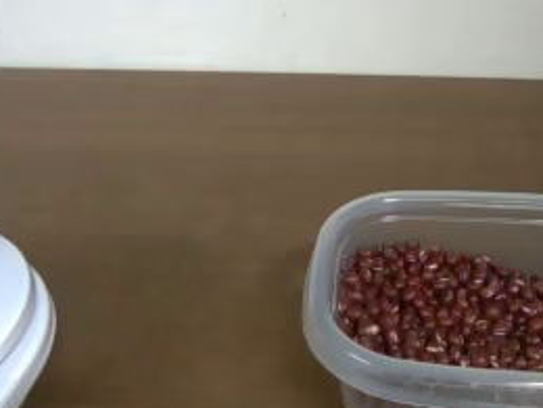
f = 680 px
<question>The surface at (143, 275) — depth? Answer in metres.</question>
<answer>About 0.395 metres.</answer>
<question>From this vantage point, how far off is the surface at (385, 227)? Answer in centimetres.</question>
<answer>About 30.6 centimetres.</answer>
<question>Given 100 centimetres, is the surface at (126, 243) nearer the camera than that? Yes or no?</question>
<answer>Yes.</answer>
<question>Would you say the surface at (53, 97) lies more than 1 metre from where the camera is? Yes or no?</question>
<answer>No.</answer>
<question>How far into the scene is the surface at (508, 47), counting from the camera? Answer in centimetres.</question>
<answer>About 58.3 centimetres.</answer>
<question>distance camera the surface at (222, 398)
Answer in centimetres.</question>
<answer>About 31.4 centimetres.</answer>
